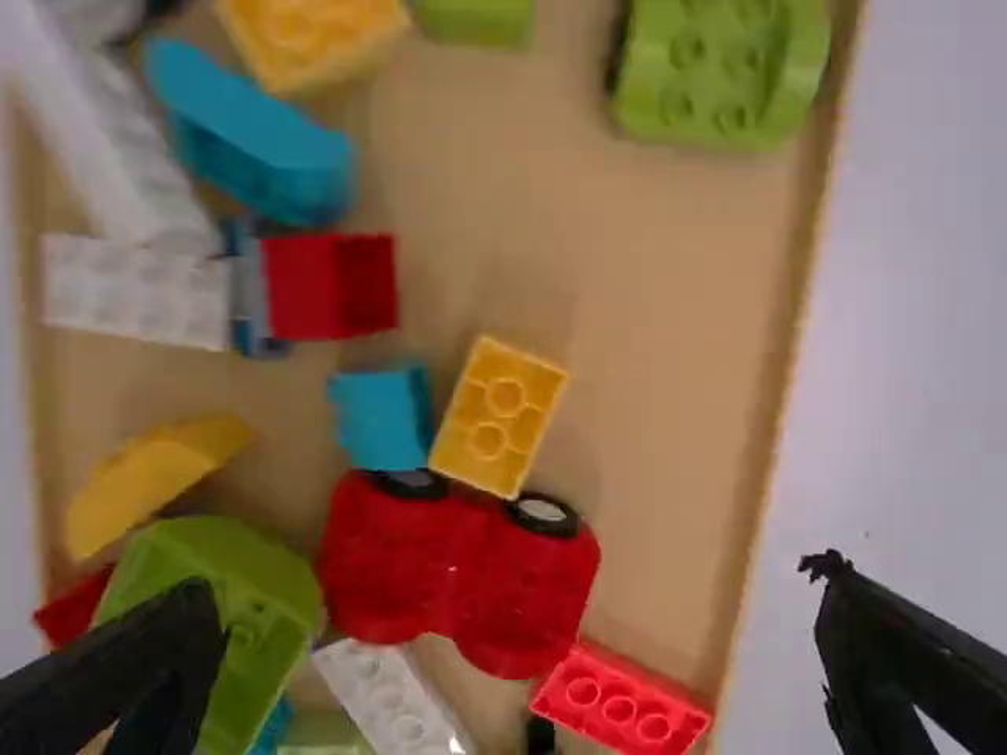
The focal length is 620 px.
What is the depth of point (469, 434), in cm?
20.1
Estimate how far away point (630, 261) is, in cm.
21.2
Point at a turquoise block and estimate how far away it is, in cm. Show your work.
Position in the image: (383, 419)
Opposite edges: (378, 371), (388, 470)
Span in the image = √((388 − 378)² + (470 − 371)²) = 100 px
Physical span ≈ 3.4 cm
Distance from the camera = focal length × physical span / span in the image = 620 × 3.4 / 100 = 21.1 cm
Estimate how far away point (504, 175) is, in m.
0.21
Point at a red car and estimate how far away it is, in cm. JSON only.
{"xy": [460, 576], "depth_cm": 21.2}
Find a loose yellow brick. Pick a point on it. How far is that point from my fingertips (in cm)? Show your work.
Where the fingertips would meet: pixel (520, 606), depth ≈ 9.5 cm
Loose yellow brick: pixel (499, 419), depth ≈ 20.1 cm
Ahead = object depth − fingertip depth = 20.1 − 9.5 = 10.6 cm
Right of the fingertips ≈ -0.6 cm
Down from the fingertips ≈ -2.3 cm
Total distance = √(ahead² + right² + down²) = √(10.6² + (-0.6)² + (-2.3)²) = 10.9 cm
